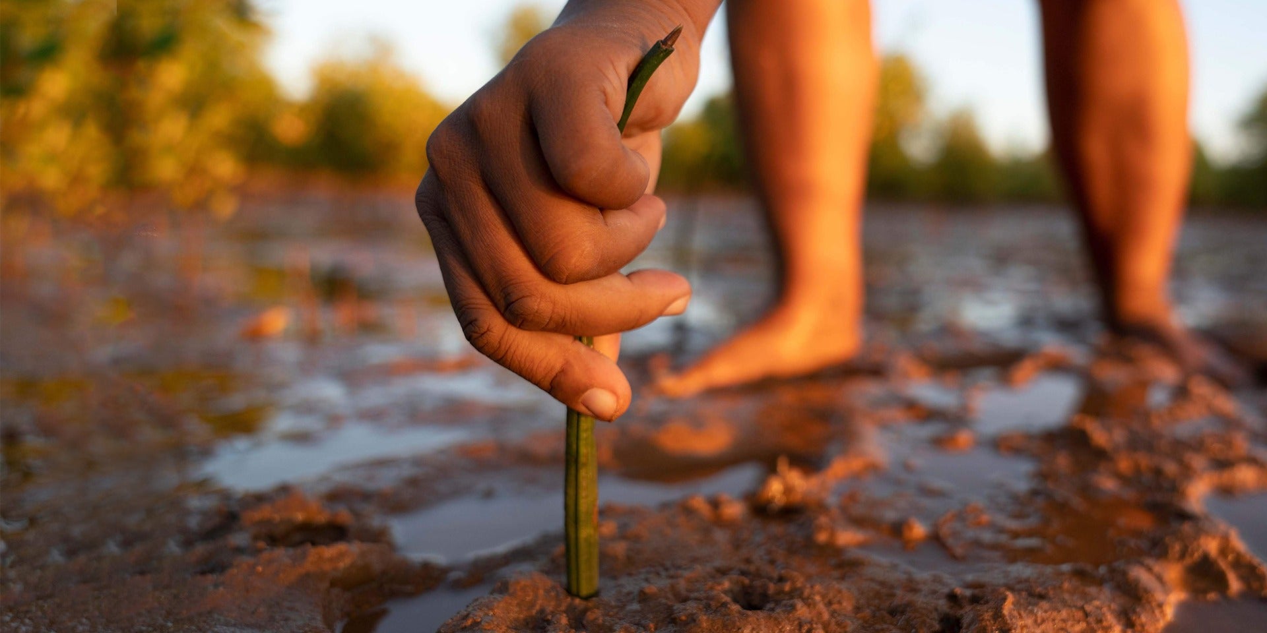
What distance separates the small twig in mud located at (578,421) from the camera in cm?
The small twig in mud located at (578,421) is at a depth of 35.9 cm.
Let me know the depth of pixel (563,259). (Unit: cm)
The range from the camera to pixel (563,259) is 33.7 cm.
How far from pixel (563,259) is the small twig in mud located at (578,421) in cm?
The vector from the small twig in mud located at (578,421) to pixel (563,259) has a length of 6.6 cm.
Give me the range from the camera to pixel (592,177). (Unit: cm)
The depth of pixel (592,177) is 32.7 cm.
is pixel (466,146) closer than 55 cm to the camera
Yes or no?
yes
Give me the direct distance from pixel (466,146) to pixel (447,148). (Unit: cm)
A straight line from pixel (466,146) to pixel (447,148) would be 0.8 cm long.
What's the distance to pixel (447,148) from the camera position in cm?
From the look of it, pixel (447,148) is 34.6 cm from the camera.
